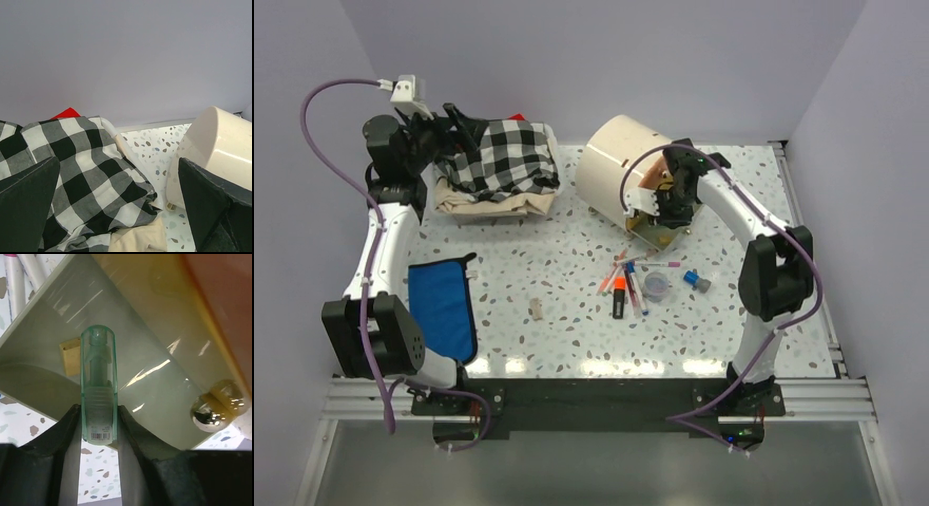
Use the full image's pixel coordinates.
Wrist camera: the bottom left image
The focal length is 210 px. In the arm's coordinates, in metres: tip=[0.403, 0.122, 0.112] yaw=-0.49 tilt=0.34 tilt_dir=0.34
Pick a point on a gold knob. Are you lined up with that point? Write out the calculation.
Gold knob: pixel (215, 409)
Going straight down, the gripper lands at: (99, 408)
Offset right in the image ≈ 0.058 m
Offset up in the image ≈ 0.023 m
Image right, in the arm's axes = (cos(yaw), sin(yaw)) = (cos(-0.49), sin(-0.49)) = (0.882, -0.471)
Image up, in the arm's axes = (-sin(yaw), cos(yaw)) = (0.471, 0.882)
Move = offset right × image right + offset up × image up = 0.058 × (0.882, -0.471) + 0.023 × (0.471, 0.882) = (0.062, -0.007) m
New position = tip + move = (0.403, 0.122) + (0.062, -0.007) = (0.465, 0.115) m
Distance to move = √(0.062² + (-0.007)²) = 0.062 m
Lined up (within 0.02 m)? 0.062 ≥ 0.02, so no
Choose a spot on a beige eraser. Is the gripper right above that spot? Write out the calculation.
Beige eraser: pixel (69, 357)
Going straight down, the gripper lands at: (99, 408)
Offset right in the image ≈ -0.014 m
Offset up in the image ≈ 0.013 m
Image right, in the arm's axes = (cos(yaw), sin(yaw)) = (cos(-0.49), sin(-0.49)) = (0.882, -0.471)
Image up, in the arm's axes = (-sin(yaw), cos(yaw)) = (0.471, 0.882)
Move = offset right × image right + offset up × image up = -0.014 × (0.882, -0.471) + 0.013 × (0.471, 0.882) = (-0.006, 0.018) m
New position = tip + move = (0.403, 0.122) + (-0.006, 0.018) = (0.397, 0.140) m
Distance to move = √((-0.006)² + 0.018²) = 0.019 m
Lined up (within 0.02 m)? 0.019 < 0.02, so yes
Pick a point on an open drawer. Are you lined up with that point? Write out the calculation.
Open drawer: pixel (34, 359)
Going straight down, the gripper lands at: (99, 408)
Offset right in the image ≈ -0.045 m
Offset up in the image ≈ 0.012 m
Image right, in the arm's axes = (cos(yaw), sin(yaw)) = (cos(-0.49), sin(-0.49)) = (0.882, -0.471)
Image up, in the arm's axes = (-sin(yaw), cos(yaw)) = (0.471, 0.882)
Move = offset right × image right + offset up × image up = -0.045 × (0.882, -0.471) + 0.012 × (0.471, 0.882) = (-0.034, 0.032) m
New position = tip + move = (0.403, 0.122) + (-0.034, 0.032) = (0.369, 0.154) m
Distance to move = √((-0.034)² + 0.032²) = 0.047 m
Lined up (within 0.02 m)? 0.047 ≥ 0.02, so no
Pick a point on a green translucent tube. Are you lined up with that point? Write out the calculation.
Green translucent tube: pixel (98, 385)
Going straight down, the gripper lands at: (99, 408)
Offset right in the image ≈ -0.003 m
Offset up in the image ≈ 0.028 m
Image right, in the arm's axes = (cos(yaw), sin(yaw)) = (cos(-0.49), sin(-0.49)) = (0.882, -0.471)
Image up, in the arm's axes = (-sin(yaw), cos(yaw)) = (0.471, 0.882)
Move = offset right × image right + offset up × image up = -0.003 × (0.882, -0.471) + 0.028 × (0.471, 0.882) = (0.011, 0.026) m
New position = tip + move = (0.403, 0.122) + (0.011, 0.026) = (0.414, 0.148) m
Distance to move = √(0.011² + 0.026²) = 0.028 m
Lined up (within 0.02 m)? 0.028 ≥ 0.02, so no
